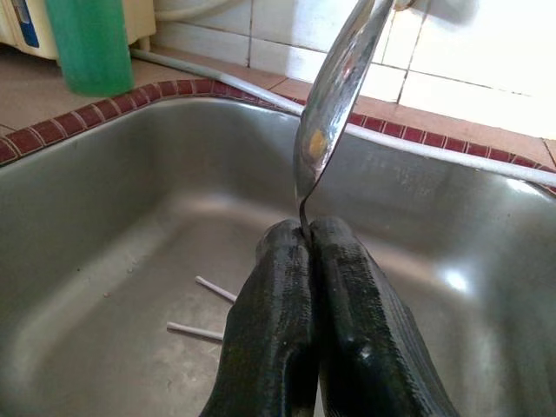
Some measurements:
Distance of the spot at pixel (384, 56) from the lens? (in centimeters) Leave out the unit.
37.8
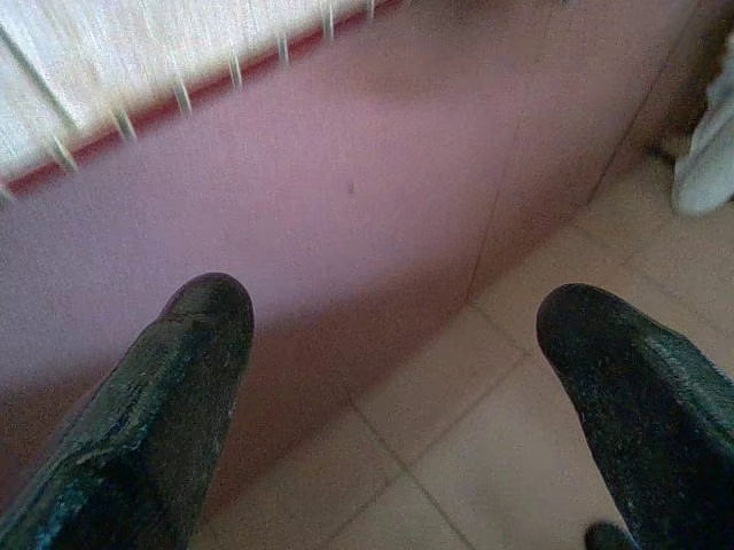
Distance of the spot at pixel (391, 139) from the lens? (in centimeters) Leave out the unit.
35.1
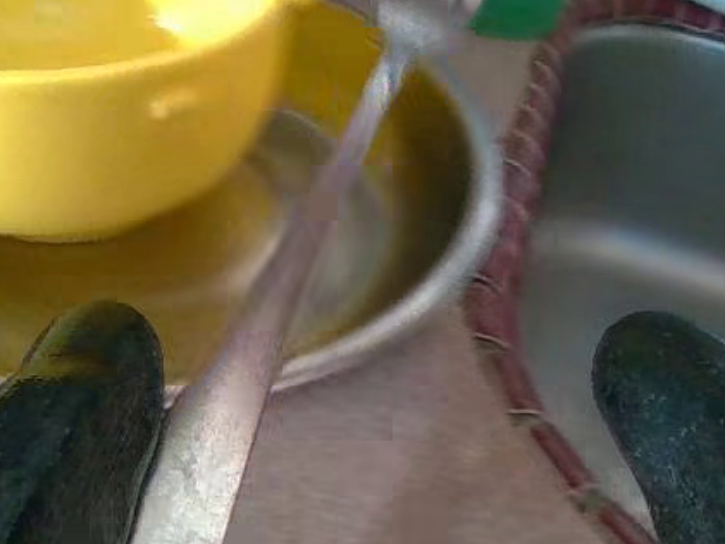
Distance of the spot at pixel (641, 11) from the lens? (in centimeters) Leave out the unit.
35.9
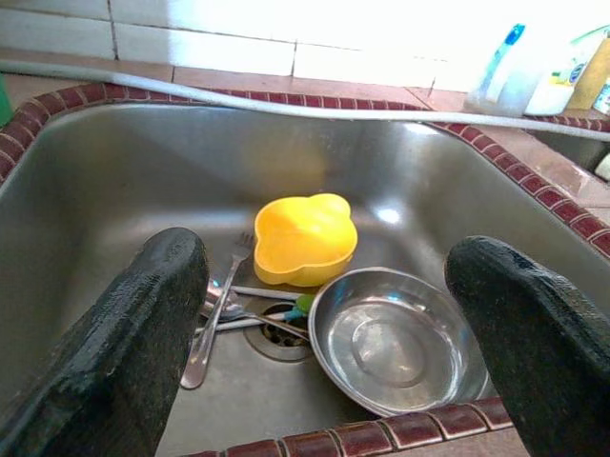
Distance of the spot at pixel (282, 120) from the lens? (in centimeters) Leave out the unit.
38.9
